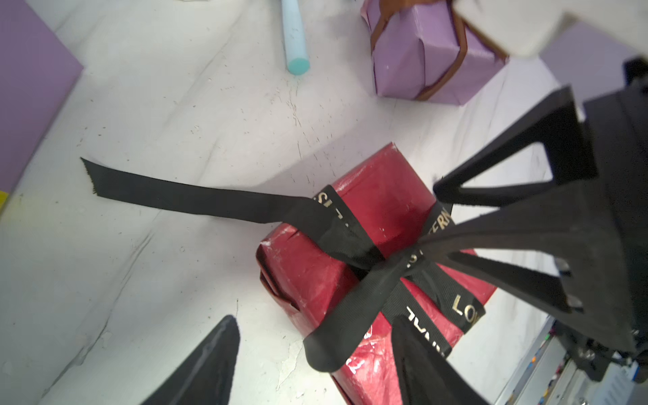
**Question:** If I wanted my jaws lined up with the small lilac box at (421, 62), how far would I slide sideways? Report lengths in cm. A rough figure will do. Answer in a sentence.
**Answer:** Relative to the jaws, the side-to-side position of the small lilac box at (421, 62) is 11 cm right.

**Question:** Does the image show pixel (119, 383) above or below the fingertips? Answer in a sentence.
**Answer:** Pixel (119, 383) appears below the fingertips in the image.

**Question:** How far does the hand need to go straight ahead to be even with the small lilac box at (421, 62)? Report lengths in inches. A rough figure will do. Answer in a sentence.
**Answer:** Counting only the direction the gripper points, the small lilac box at (421, 62) is ahead of the jaw tips by 9 in.

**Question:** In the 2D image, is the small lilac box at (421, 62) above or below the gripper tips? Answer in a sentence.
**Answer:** The small lilac box at (421, 62) appears above the gripper tips in the 2D image.

